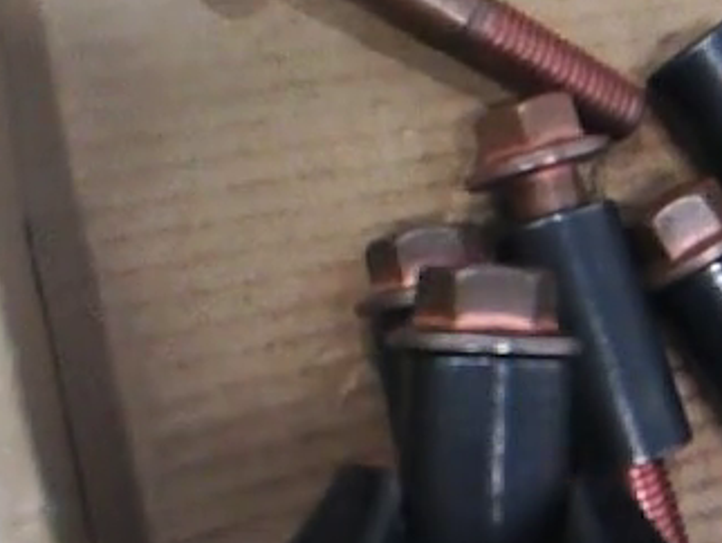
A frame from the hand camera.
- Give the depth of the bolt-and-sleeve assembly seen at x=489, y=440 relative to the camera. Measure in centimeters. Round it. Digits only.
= 11
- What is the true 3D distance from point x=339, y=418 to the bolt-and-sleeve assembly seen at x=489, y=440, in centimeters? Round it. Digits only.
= 3
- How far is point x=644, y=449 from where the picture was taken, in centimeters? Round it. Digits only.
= 13
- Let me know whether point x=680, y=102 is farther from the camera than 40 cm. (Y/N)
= N
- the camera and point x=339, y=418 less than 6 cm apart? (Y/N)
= N
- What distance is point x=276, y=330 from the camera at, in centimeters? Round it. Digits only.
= 14
